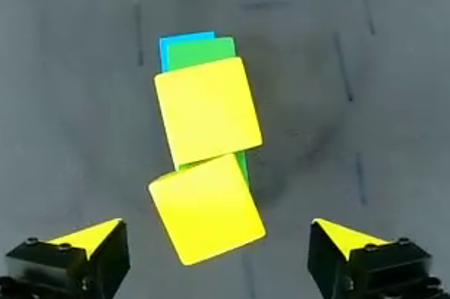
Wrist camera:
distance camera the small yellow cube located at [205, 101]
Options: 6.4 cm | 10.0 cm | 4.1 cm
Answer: 10.0 cm
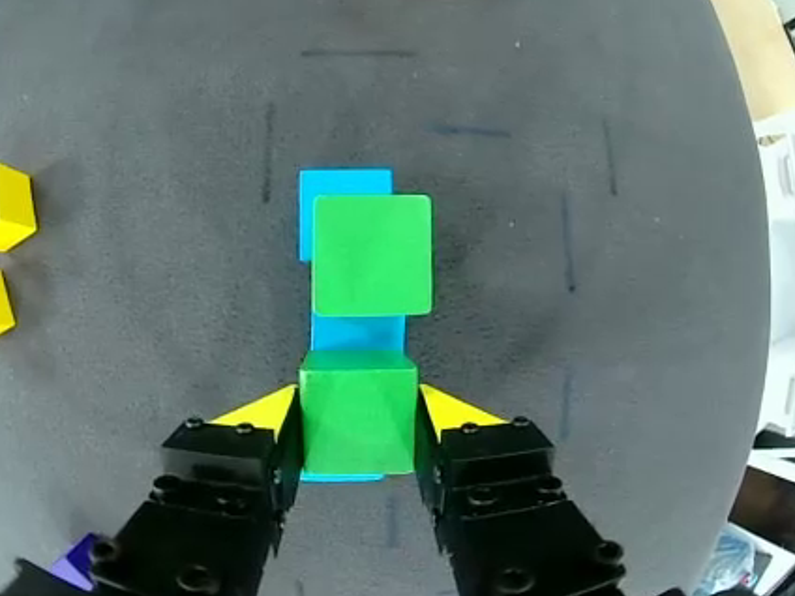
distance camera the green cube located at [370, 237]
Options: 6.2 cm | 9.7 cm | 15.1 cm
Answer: 9.7 cm
